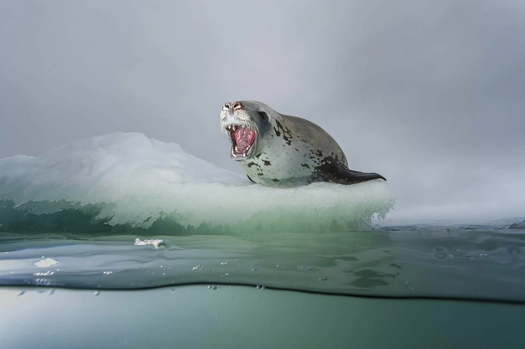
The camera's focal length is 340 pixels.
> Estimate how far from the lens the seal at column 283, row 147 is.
220.2 cm from the camera.
